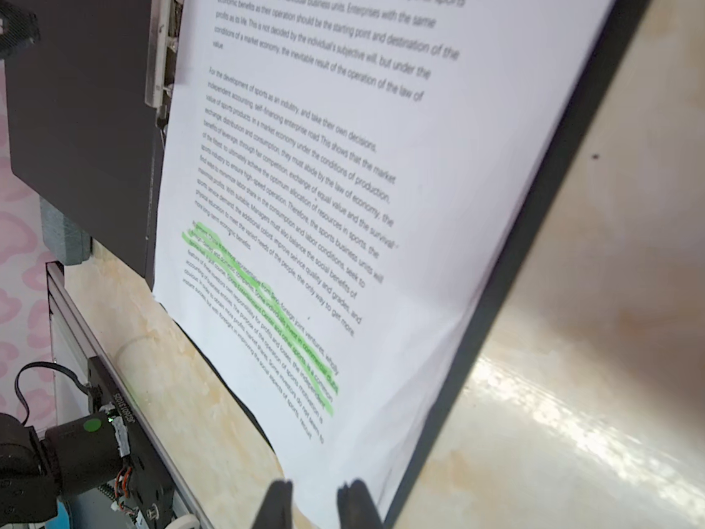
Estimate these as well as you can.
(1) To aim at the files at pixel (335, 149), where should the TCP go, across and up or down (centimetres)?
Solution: 1 cm to the right, 5 cm up
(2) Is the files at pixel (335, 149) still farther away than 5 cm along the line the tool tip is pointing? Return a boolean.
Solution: true
